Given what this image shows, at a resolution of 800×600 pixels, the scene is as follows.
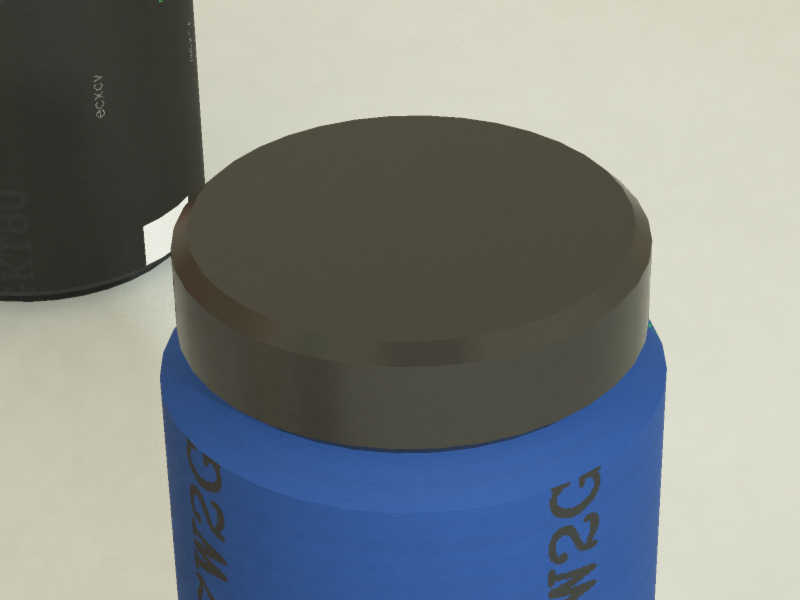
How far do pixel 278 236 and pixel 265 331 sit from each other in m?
0.019

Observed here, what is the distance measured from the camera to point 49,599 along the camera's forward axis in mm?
440

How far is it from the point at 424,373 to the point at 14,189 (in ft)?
0.850

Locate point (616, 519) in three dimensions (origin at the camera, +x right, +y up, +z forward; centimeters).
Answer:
(2.6, -2.6, 28.5)

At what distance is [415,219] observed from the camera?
287mm

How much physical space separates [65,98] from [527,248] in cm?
23.6

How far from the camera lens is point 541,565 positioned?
28.0cm

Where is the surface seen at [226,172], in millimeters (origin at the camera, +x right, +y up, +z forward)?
(-21, 16, 297)

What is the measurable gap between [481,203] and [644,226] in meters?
0.020

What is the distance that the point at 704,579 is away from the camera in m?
0.442

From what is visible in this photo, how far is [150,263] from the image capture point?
53.0 centimetres

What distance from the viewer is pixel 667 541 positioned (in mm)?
452

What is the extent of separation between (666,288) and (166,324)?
10.9 centimetres

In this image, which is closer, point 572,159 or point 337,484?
point 337,484

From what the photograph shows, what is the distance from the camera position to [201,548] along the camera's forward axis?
0.291 m

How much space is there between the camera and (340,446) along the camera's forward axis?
0.273m

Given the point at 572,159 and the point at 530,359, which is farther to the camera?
the point at 572,159

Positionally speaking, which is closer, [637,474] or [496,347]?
[496,347]

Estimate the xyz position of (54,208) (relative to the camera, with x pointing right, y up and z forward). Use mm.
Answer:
(-73, 19, 511)

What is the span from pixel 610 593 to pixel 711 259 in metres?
0.255

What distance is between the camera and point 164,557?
0.450m
